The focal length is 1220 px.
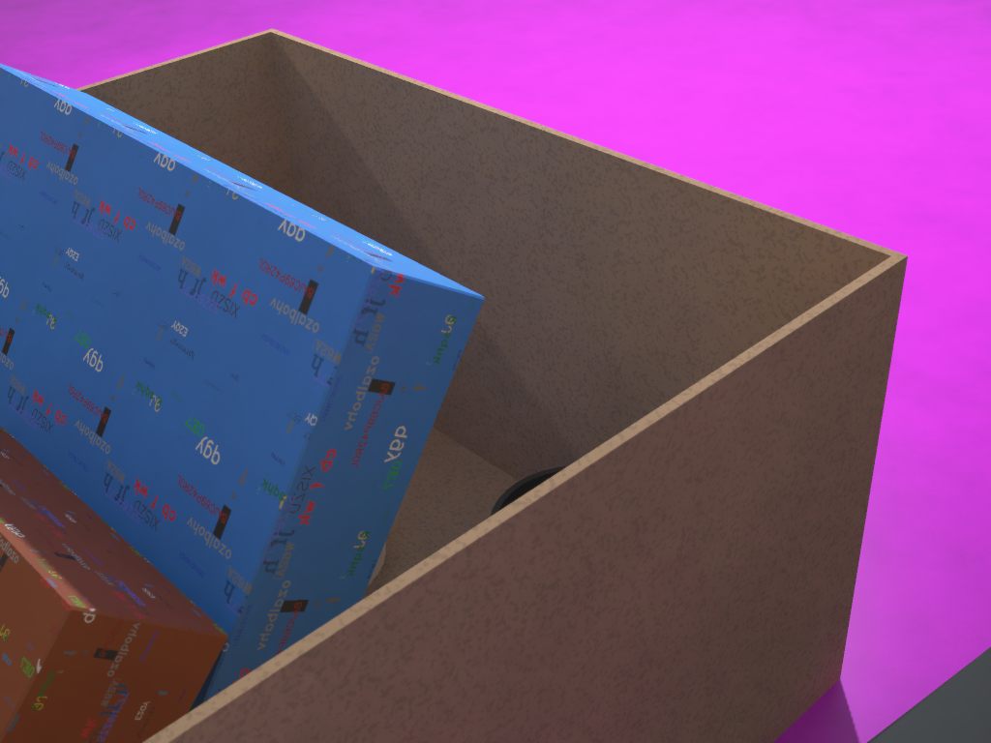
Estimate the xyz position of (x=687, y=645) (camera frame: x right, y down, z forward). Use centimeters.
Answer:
(6.9, 9.8, 43.6)

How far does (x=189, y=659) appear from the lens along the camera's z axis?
379mm

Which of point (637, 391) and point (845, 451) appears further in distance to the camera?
point (637, 391)

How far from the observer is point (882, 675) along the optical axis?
561 mm

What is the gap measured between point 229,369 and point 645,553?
15.2cm

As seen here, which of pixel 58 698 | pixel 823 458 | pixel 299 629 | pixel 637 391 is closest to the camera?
pixel 58 698

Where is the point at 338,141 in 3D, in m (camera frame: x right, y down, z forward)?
(-0.087, -0.128, 0.678)

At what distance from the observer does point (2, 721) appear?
343mm

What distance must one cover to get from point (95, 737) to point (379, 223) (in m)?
0.375

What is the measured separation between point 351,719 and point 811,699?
0.973 feet

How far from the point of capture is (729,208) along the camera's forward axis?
0.486 m

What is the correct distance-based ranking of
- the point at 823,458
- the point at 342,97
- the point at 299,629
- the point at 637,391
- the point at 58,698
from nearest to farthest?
the point at 58,698 → the point at 299,629 → the point at 823,458 → the point at 637,391 → the point at 342,97

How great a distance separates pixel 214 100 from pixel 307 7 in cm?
82.7

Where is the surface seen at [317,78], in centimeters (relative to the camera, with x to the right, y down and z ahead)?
(-9.7, -16.0, 66.7)

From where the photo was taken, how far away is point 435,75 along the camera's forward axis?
4.058 feet

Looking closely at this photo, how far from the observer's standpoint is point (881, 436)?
2.326 feet

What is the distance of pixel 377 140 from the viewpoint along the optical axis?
649 millimetres

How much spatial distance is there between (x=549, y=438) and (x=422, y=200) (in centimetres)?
14.2

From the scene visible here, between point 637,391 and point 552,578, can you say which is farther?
point 637,391

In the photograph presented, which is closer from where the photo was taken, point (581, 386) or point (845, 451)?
point (845, 451)

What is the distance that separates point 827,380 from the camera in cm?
43.2

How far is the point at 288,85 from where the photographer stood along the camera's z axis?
2.270 ft

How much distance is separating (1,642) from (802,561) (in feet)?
0.957
